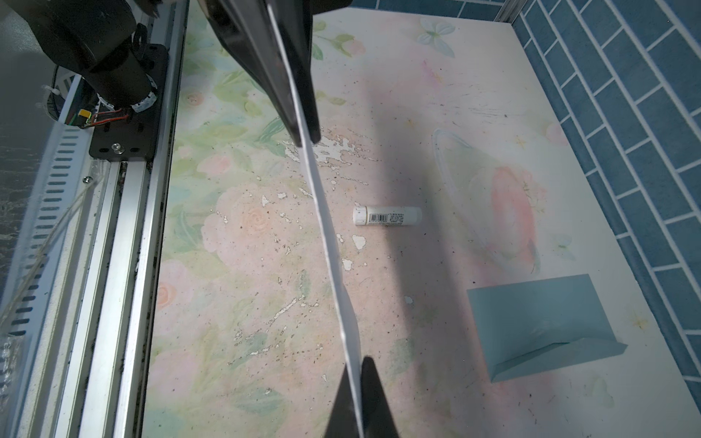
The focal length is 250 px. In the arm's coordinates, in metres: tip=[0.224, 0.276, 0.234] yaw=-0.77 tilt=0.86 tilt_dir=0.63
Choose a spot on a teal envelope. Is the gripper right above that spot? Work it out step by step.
Teal envelope: pixel (544, 327)
Where the gripper would land: (319, 346)
Gap right in the image ≈ 0.319 m
Gap up in the image ≈ 0.018 m
Image right, in the arm's axes = (cos(yaw), sin(yaw)) = (cos(-0.77), sin(-0.77)) = (0.718, -0.696)
Image up, in the arm's axes = (-sin(yaw), cos(yaw)) = (0.696, 0.718)
Move = gap right × image right + gap up × image up = 0.319 × (0.718, -0.696) + 0.018 × (0.696, 0.718) = (0.242, -0.209) m
Target = tip + move = (0.224, 0.276) + (0.242, -0.209) = (0.466, 0.067) m
Length of the move = √(0.242² + (-0.209)²) = 0.320 m
Lined up (within 0.02 m)? 0.320 ≥ 0.02, so no
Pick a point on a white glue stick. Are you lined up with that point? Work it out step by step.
White glue stick: pixel (366, 215)
Where the gripper would land: (319, 346)
Gap right in the image ≈ 0.056 m
Gap up in the image ≈ 0.155 m
Image right, in the arm's axes = (cos(yaw), sin(yaw)) = (cos(-0.77), sin(-0.77)) = (0.718, -0.696)
Image up, in the arm's axes = (-sin(yaw), cos(yaw)) = (0.696, 0.718)
Move = gap right × image right + gap up × image up = 0.056 × (0.718, -0.696) + 0.155 × (0.696, 0.718) = (0.148, 0.072) m
Target = tip + move = (0.224, 0.276) + (0.148, 0.072) = (0.372, 0.348) m
Length of the move = √(0.148² + 0.072²) = 0.165 m
Lined up (within 0.02 m)? 0.165 ≥ 0.02, so no
